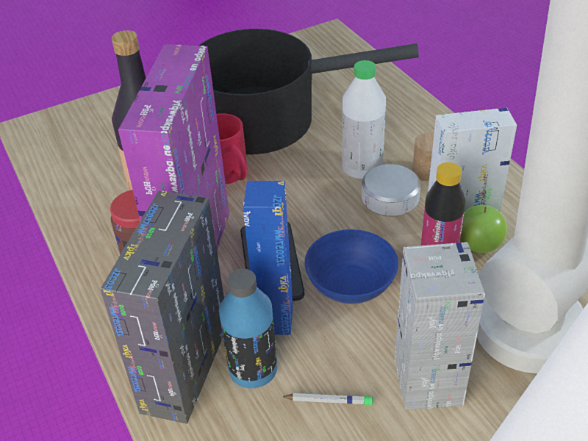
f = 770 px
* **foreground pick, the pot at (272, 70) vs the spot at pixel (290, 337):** the spot at pixel (290, 337)
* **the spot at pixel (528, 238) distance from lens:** 82 cm
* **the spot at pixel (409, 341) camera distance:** 81 cm
